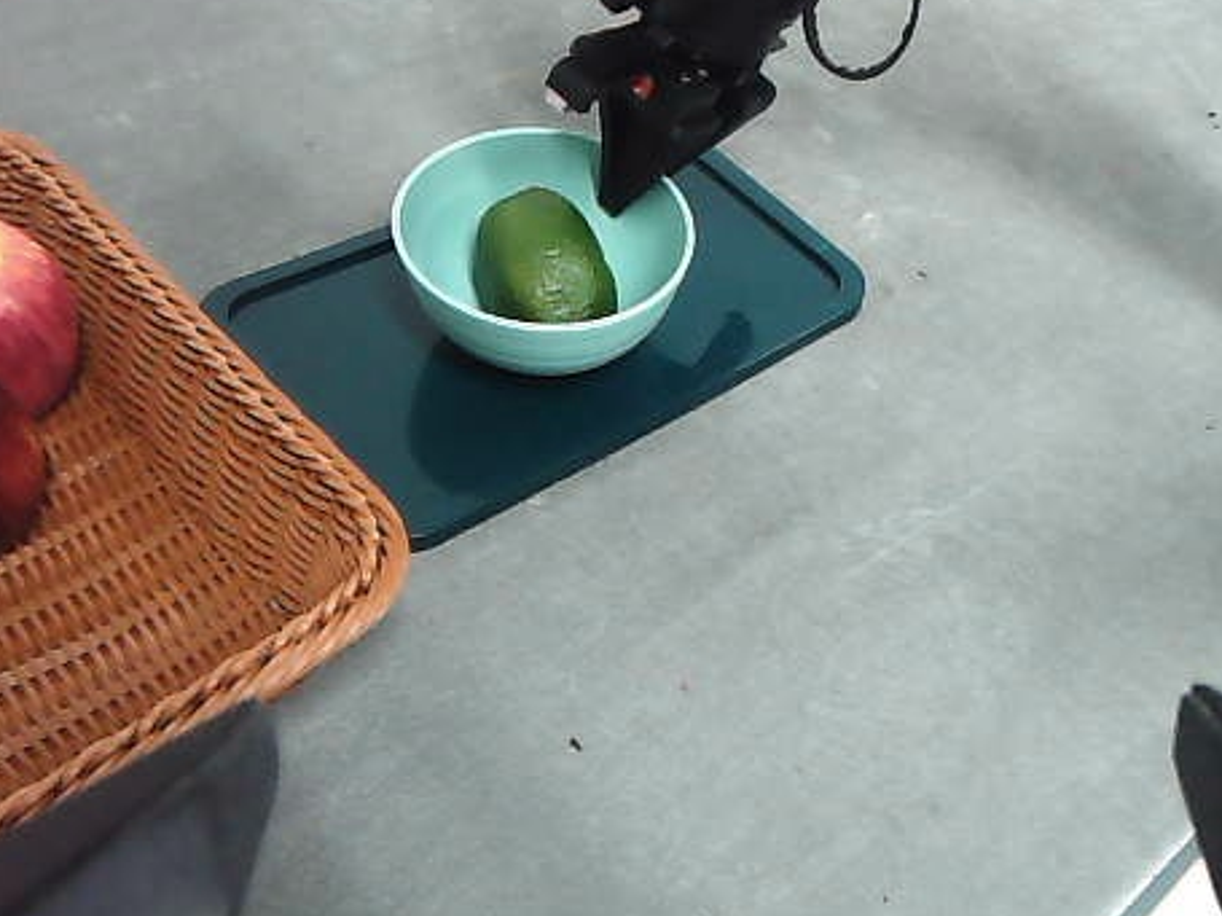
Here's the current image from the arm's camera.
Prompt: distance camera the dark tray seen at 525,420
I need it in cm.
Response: I'd say 50.4 centimetres.

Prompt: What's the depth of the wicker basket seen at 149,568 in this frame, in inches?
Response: That's 16.8 inches.

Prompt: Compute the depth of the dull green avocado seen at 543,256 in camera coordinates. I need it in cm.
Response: Looks like 50.2 centimetres.

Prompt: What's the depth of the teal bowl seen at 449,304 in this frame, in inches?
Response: That's 18.6 inches.

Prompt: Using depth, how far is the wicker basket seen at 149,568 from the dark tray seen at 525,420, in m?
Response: 0.150 metres

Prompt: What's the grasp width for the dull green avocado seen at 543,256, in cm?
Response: About 5.3 centimetres across.

